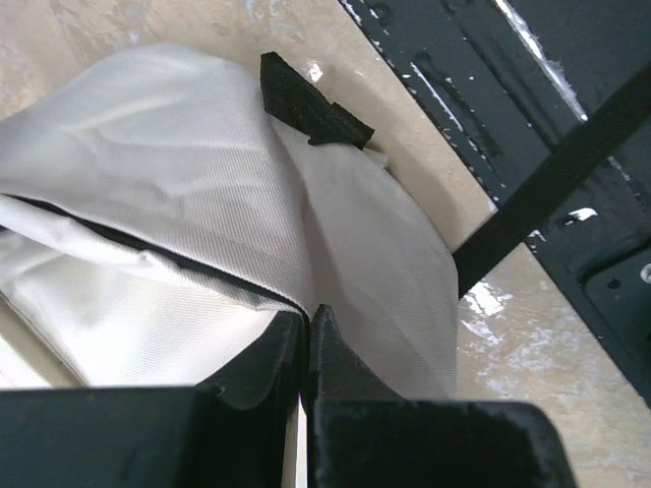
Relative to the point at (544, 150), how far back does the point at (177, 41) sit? I'd say 5cm.
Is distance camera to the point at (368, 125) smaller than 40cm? yes
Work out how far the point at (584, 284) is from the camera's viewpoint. The depth is 24cm.
